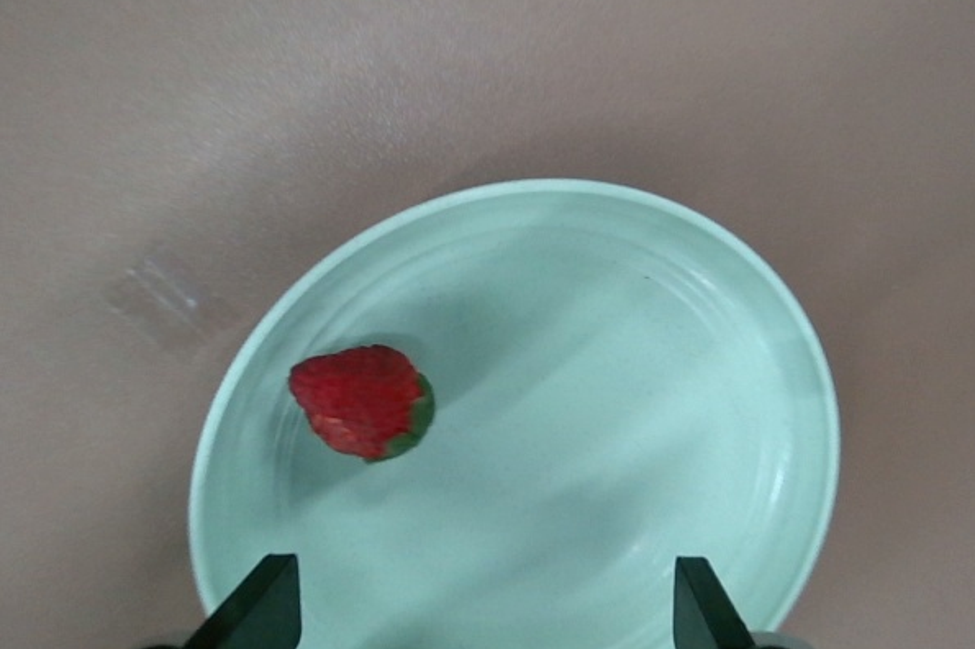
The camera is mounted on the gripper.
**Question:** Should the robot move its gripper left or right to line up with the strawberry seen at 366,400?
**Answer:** Left

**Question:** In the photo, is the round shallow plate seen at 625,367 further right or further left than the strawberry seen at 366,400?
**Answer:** Right

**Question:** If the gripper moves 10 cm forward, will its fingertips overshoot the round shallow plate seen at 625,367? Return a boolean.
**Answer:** True

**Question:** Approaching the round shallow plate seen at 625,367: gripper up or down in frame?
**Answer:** Up

